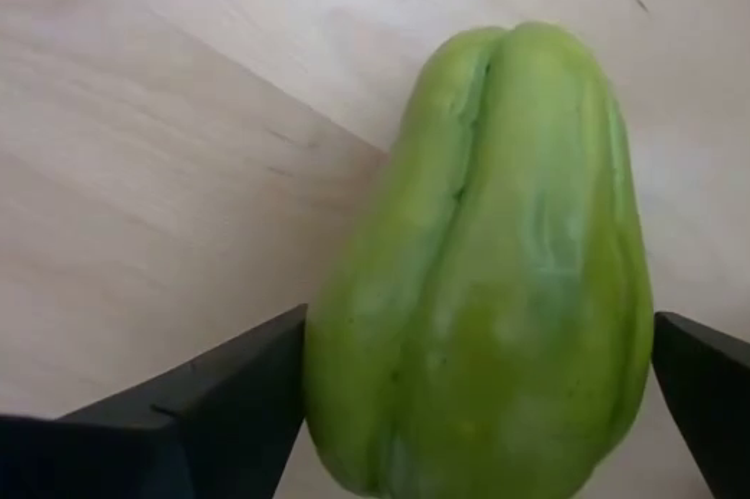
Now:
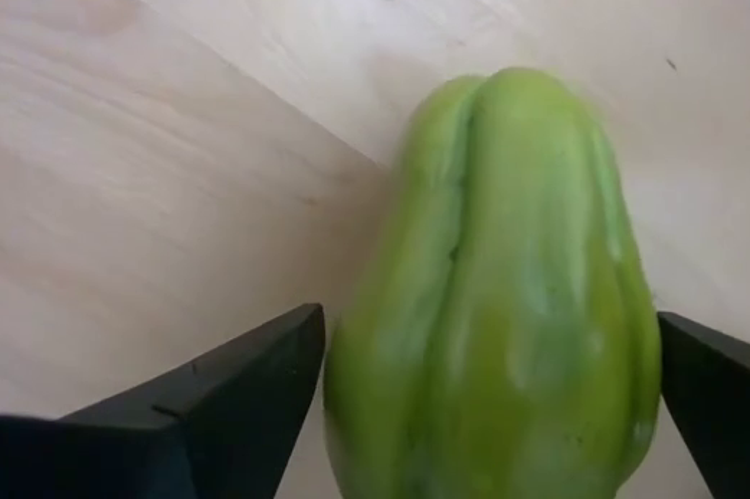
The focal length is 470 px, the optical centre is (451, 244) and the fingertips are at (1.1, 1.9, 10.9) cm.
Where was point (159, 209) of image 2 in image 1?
[148, 198]
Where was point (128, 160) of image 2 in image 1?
[109, 146]
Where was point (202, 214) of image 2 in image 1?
[189, 200]
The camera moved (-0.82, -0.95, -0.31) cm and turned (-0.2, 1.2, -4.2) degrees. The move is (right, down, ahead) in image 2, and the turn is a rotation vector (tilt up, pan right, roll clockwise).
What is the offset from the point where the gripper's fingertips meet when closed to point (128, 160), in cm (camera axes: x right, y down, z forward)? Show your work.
In image 1: (109, 146)
Lens distortion: small
With the camera's turn undone = (109, 146) rotated by (0.2, -1.2, 4.2) degrees = (102, 117)
Shift in y = 117 - 160 = -43 px
Pixels from centre = 117 - 244 = -127 px
Depth = (focal length * move down - pixels from centre * move ahead) / shift = (470 * (-0.95) - (-127) * (-0.31)) / (-43) = (-446.5 - 39.37) / (-43) = -485.87 / (-43) = 11.3 cm
Right of the camera ≈ -7.9 cm
Down from the camera ≈ -2.1 cm
Offset = (right, down, depth) - fingertips = (-7.9, -2.1, 11.3) - (1.1, 1.9, 10.9) = (-9.0, -4.0, 0.4) cm
Between the fingers? no
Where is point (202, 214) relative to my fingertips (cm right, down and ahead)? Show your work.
In image 1: (189, 200)
Lens distortion: small
With the camera's turn undone = (189, 200) rotated by (0.2, -1.2, 4.2) degrees = (180, 178)
Shift in y = 178 - 214 = -36 px
Pixels from centre = 178 - 244 = -66 px
Depth = (focal length * move down - pixels from centre * move ahead) / shift = (470 * (-0.95) - (-66) * (-0.31)) / (-36) = (-446.5 - 20.46) / (-36) = -466.96 / (-36) = 13.0 cm
Right of the camera = (x - centre x) * depth / focal length = (202 - 451) * 13.0 / 470 = -6.9 cm
Down from the camera = (y - centre y) * depth / focal length = (214 - 244) * 13.0 / 470 = -0.8 cm
Offset = (right, down, depth) - fingertips = (-6.9, -0.8, 13.0) - (1.1, 1.9, 10.9) = (-8.0, -2.7, 2.1) cm
Between the fingers? no
